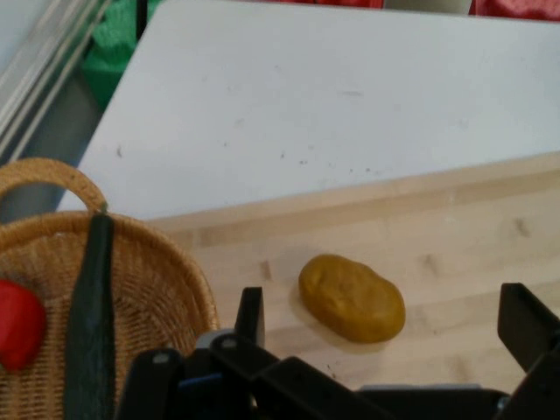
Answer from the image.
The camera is 43.5 cm above the table.
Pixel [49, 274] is 3.1 cm above the table.
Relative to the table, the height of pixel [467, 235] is 0.0 cm.
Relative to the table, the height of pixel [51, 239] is 5.9 cm.
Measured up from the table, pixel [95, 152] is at 0.0 cm.
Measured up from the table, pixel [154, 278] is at 2.5 cm.
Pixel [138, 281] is 2.1 cm above the table.
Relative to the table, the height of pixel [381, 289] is 5.3 cm.
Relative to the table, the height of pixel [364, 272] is 5.5 cm.
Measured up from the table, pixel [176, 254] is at 7.8 cm.
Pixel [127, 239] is 6.2 cm above the table.
